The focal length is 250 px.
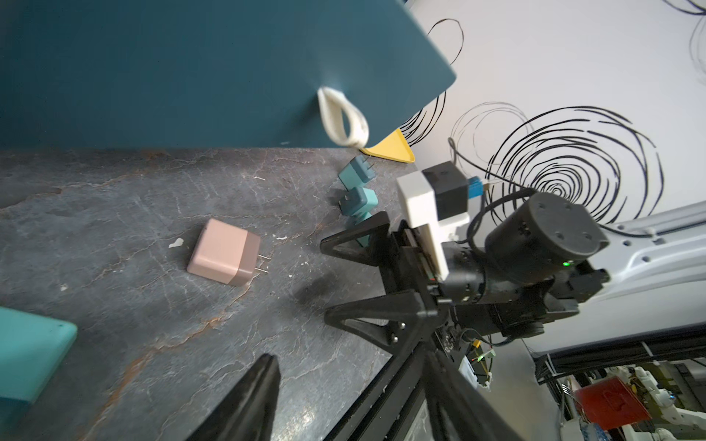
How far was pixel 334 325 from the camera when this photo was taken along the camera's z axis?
21.4 centimetres

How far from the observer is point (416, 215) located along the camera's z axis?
0.588ft

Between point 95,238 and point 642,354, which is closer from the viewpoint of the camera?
point 95,238

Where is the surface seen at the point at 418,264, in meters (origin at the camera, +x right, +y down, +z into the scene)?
(0.060, 0.034, 0.221)

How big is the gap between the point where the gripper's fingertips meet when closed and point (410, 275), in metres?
0.131

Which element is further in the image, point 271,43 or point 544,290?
point 544,290

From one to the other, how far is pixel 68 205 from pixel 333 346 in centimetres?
23.4

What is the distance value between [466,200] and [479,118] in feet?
1.984

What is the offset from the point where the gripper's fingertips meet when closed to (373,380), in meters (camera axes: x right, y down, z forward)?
(0.025, 0.114, 0.181)

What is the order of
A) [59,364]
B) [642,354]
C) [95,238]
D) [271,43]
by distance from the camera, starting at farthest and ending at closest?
[642,354] > [95,238] > [59,364] > [271,43]

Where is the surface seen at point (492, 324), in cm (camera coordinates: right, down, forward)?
(22.9, 15.3, 39.7)

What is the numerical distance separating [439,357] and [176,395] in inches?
6.79

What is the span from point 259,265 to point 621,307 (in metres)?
0.763

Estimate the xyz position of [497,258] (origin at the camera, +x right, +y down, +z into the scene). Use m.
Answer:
(0.132, 0.030, 0.221)

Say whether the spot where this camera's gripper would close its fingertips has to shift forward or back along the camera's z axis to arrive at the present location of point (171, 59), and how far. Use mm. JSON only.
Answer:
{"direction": "back", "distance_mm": 24}

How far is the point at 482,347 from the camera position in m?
0.478

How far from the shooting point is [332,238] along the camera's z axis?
0.866ft

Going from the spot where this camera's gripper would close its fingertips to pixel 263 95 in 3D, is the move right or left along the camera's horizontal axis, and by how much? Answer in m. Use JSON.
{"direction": "left", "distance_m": 0.034}

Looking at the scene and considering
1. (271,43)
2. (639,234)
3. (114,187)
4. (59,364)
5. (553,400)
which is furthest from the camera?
(553,400)

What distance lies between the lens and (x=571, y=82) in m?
0.546

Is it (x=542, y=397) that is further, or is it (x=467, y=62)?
(x=467, y=62)

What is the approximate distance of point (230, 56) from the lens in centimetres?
7.6

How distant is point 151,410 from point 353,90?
0.679 ft

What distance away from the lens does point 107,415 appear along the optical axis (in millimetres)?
137

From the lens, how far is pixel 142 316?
6.53 inches

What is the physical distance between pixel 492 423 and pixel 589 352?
0.769m

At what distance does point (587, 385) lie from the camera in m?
0.737
